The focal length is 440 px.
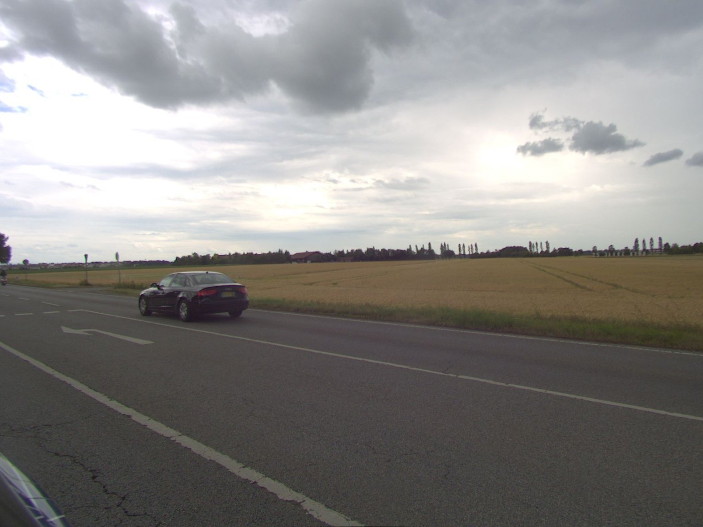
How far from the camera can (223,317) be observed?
11.2 metres

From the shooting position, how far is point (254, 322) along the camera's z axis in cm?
1271

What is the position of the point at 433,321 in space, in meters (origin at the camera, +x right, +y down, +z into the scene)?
(2.15, 1.46, 11.31)

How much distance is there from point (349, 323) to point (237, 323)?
3.21 meters

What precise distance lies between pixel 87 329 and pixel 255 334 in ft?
16.4

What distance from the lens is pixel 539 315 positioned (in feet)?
42.7

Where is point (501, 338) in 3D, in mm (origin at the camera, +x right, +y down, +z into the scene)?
(3160, 1539, 9137)

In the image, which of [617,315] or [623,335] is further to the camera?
[617,315]

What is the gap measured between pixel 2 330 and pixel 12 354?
4.67 meters

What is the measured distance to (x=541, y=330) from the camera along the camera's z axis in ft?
31.2

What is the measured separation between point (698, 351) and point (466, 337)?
4.02m

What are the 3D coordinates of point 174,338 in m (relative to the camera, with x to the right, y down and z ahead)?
(-3.90, 1.60, 9.85)

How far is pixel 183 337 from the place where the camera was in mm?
9958

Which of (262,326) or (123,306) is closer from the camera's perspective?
(262,326)

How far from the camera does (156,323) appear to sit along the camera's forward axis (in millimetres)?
12960

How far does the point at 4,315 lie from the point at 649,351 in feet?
65.7

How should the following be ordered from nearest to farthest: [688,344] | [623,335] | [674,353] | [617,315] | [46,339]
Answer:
[674,353] → [688,344] → [623,335] → [46,339] → [617,315]

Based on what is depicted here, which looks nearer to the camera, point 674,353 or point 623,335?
point 674,353

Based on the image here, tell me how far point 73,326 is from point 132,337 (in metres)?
3.67

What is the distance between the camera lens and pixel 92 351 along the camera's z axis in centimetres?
826

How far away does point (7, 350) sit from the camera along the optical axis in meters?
8.68

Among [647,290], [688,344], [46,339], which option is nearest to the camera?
[688,344]

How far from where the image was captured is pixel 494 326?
1020 centimetres
